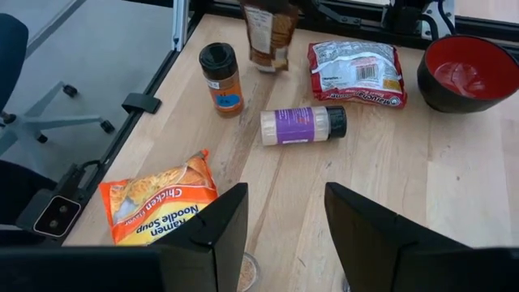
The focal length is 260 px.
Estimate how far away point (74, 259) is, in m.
0.035
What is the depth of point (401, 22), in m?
0.418
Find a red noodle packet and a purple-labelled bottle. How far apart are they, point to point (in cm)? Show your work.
Red noodle packet: pixel (357, 73), depth ≈ 37.0 cm
Purple-labelled bottle: pixel (304, 124), depth ≈ 33.8 cm
Gap across the image ≈ 11.0 cm
Depth gap = 37.0 − 33.8 = 3.2 cm
Straight-line distance = √(gap across the image² + depth gap²) = √(11.0² + 3.2²) = 11.5 cm
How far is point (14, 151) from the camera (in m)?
1.385
